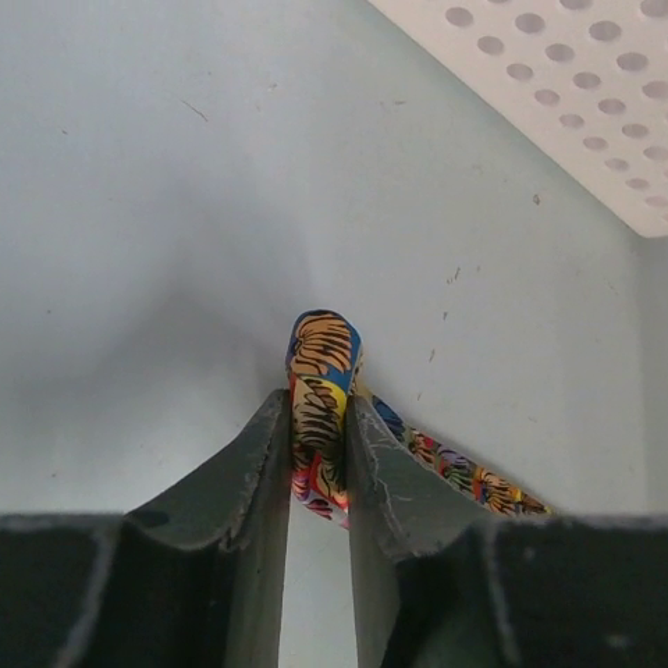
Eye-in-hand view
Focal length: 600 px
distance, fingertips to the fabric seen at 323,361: 12 millimeters
